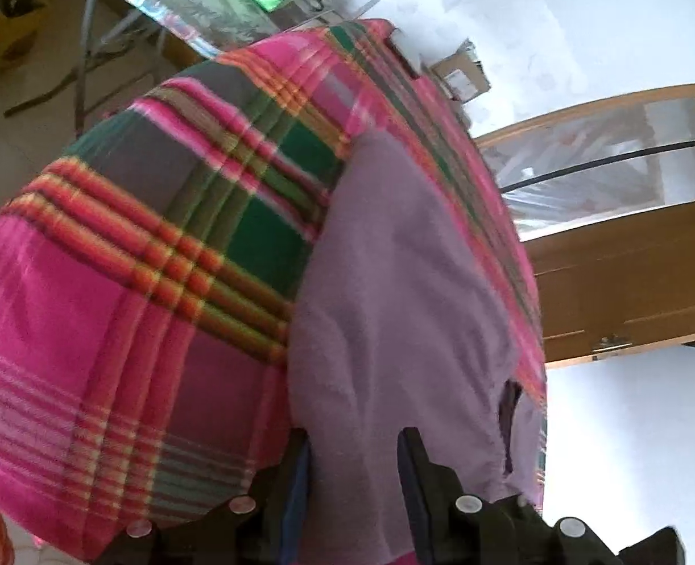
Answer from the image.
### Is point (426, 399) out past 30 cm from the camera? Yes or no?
no

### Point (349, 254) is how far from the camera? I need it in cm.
14.3 cm

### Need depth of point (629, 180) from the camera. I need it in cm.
149.6 cm

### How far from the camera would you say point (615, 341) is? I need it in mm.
1078 mm

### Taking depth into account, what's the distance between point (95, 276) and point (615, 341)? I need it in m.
1.532 m

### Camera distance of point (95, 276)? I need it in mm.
83 mm

